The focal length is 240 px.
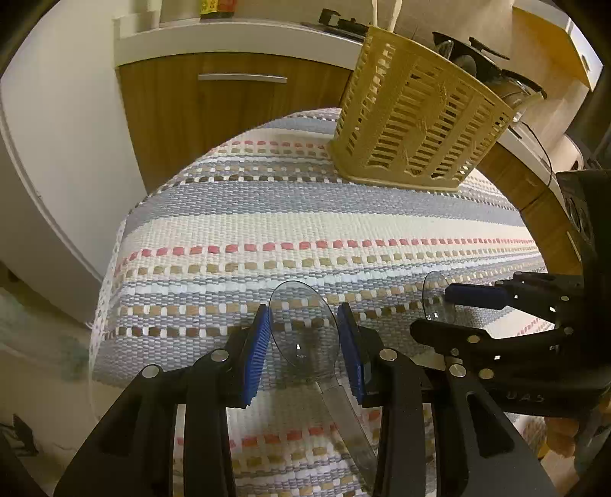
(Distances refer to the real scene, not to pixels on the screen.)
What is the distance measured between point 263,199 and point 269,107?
262mm

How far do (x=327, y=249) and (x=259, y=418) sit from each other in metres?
0.124

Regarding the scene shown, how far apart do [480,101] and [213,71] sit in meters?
0.358

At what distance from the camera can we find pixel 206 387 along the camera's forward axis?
6.1 cm

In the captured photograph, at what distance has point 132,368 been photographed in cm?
10.0

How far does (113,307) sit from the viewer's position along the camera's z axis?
0.117 metres

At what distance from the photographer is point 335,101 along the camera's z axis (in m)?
0.345

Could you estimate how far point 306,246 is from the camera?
0.557 ft

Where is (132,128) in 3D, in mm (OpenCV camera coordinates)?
(-329, -237, 306)

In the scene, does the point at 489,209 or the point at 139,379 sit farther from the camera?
the point at 489,209

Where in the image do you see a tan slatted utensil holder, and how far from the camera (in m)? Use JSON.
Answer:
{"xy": [416, 119], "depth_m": 0.157}

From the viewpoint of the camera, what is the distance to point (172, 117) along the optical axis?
0.317 meters

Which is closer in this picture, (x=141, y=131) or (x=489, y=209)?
(x=489, y=209)

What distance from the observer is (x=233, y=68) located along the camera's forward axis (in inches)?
10.41

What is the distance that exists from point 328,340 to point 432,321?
6.8 cm

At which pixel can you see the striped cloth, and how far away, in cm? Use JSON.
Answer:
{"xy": [267, 214], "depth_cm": 17.7}

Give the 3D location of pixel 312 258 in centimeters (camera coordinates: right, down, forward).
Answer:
(0.5, 0.3, 16.6)

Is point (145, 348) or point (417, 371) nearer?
point (417, 371)

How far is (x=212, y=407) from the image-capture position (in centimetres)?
5.4
